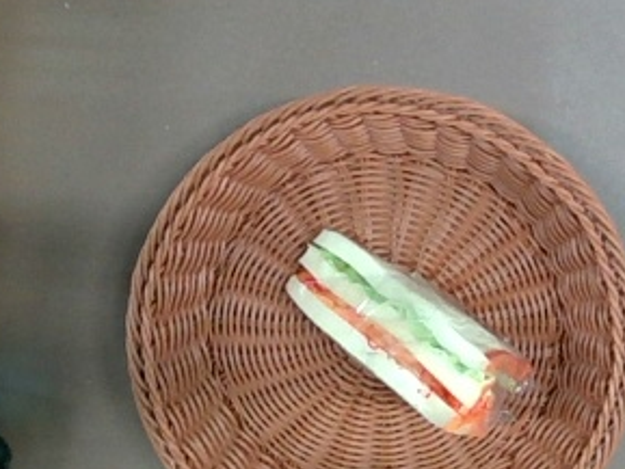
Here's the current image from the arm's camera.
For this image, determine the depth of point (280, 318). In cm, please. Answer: Looks like 52.1cm.
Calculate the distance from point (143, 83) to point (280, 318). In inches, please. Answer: Close to 6.6in.
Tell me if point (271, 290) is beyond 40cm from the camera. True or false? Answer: true
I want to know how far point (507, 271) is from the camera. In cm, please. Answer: Approximately 50.1cm.
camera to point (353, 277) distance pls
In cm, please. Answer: Close to 46.5cm.
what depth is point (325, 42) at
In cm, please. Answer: Its depth is about 51.8cm.
